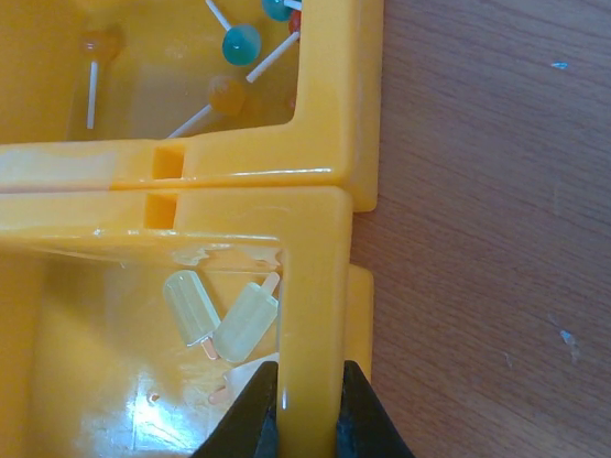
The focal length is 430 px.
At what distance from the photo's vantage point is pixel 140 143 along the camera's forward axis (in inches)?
3.50

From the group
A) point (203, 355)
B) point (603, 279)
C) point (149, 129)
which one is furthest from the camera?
point (149, 129)

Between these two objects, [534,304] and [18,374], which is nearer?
[534,304]

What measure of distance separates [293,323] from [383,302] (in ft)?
0.23

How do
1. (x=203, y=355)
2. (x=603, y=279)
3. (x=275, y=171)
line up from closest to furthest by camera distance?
(x=275, y=171) → (x=603, y=279) → (x=203, y=355)

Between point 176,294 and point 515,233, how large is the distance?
118mm

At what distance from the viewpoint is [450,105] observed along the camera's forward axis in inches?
5.65

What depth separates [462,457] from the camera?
0.410ft

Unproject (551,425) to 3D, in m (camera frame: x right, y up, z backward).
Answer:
(0.069, -0.055, -0.119)

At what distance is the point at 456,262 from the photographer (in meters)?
0.14

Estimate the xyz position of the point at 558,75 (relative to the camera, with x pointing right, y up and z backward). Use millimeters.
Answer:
(79, 48, -133)

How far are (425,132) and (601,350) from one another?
3.26 inches

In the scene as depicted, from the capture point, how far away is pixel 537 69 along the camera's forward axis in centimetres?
13.6

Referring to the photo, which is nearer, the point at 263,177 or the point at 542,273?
the point at 263,177

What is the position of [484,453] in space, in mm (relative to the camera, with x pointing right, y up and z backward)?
(52, -65, -123)

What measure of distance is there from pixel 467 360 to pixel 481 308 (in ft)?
0.05

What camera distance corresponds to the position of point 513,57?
139 millimetres

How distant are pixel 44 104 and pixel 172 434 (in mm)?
148

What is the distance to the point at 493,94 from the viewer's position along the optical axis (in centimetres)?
13.9

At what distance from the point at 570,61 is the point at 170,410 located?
7.10 inches

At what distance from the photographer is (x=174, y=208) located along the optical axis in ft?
0.28

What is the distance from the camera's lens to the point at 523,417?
122 millimetres

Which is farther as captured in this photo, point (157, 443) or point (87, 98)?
point (87, 98)
